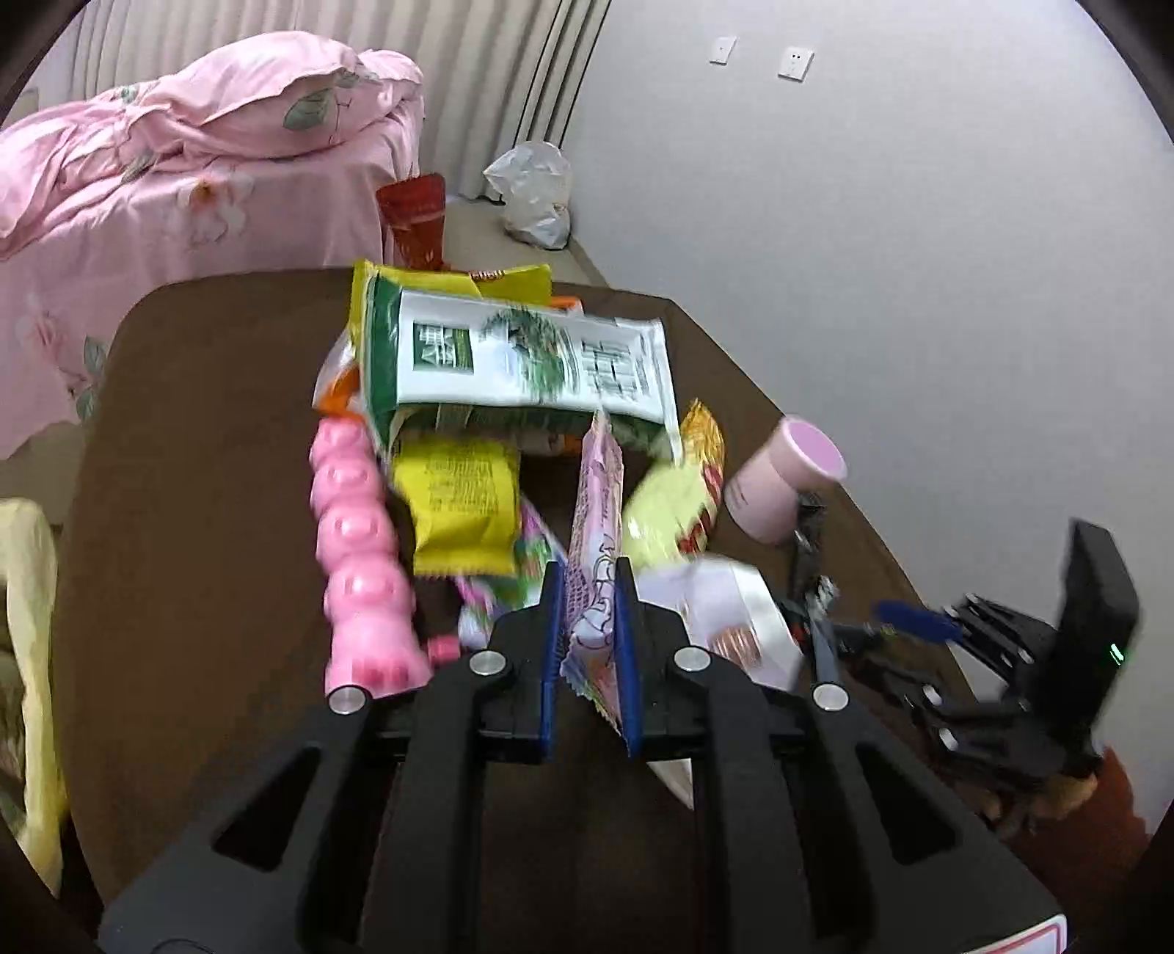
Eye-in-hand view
Please tell me the depth of the large green-and-white bag at column 513, row 360 as seen from the camera. In inches, please.
=> 7.7
What does the yellow packet measure across? In inches, please.
=> 1.8
Estimate the real-world distance between the white plastic bag at column 531, row 191 and the pink printed wrapper at column 599, row 514. In inches, please.
=> 68.7
Which is more close to camera, the yellow packet or the pink printed wrapper?
=> pink printed wrapper
